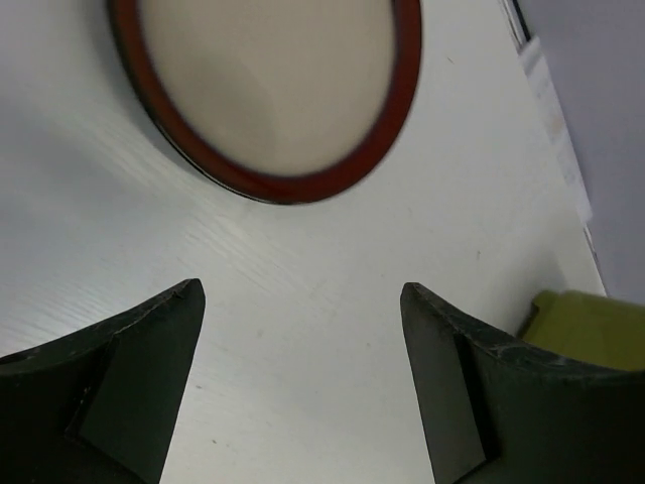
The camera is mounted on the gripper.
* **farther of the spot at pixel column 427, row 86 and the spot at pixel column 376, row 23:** The spot at pixel column 427, row 86
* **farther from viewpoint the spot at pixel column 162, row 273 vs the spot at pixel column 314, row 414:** The spot at pixel column 314, row 414
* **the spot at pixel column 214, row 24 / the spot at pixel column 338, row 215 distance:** 14.6 centimetres
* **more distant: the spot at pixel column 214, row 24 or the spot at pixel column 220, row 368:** The spot at pixel column 220, row 368
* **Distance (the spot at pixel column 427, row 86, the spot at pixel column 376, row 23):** 7.1 centimetres
